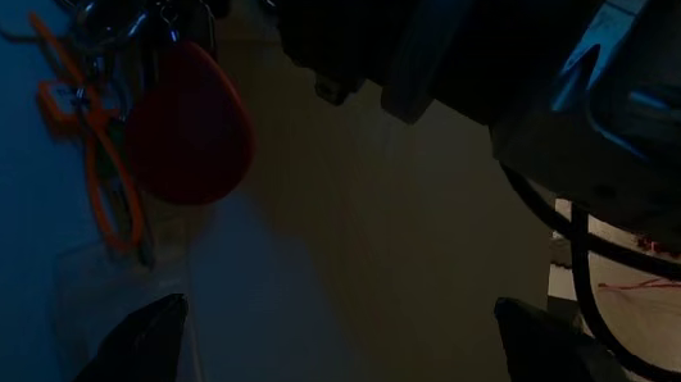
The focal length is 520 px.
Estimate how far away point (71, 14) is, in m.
0.144
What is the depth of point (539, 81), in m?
0.113
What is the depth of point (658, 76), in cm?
10.2
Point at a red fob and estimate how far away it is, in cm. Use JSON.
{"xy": [186, 126], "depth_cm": 15.1}
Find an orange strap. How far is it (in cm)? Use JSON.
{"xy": [98, 163], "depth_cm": 15.7}
